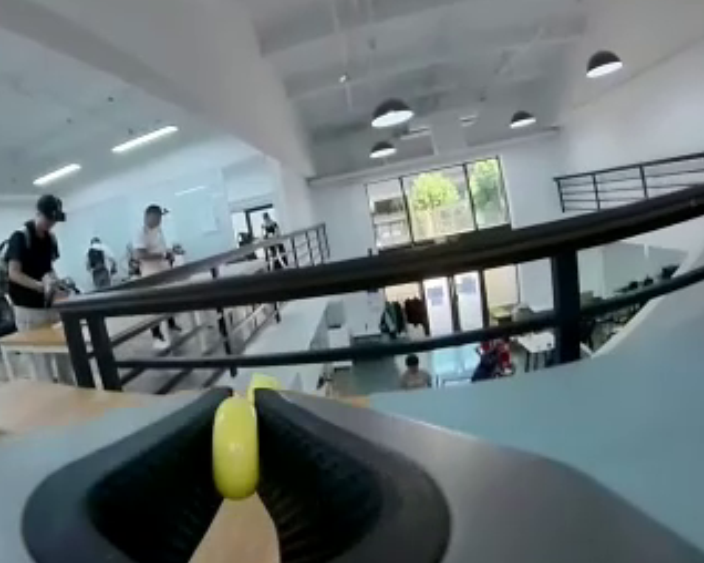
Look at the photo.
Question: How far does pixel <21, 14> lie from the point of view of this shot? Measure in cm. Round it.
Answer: The depth is 62 centimeters.

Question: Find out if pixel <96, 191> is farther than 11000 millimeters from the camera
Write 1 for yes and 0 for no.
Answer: 0

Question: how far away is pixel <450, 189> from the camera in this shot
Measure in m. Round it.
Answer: The depth is 7.01 meters.

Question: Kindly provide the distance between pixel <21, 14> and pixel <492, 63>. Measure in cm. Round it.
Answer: Roughly 718 centimeters in a straight line.

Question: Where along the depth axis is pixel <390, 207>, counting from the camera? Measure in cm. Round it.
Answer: 704 centimeters.

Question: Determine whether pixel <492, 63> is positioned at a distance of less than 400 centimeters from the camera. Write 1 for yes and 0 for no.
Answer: 0

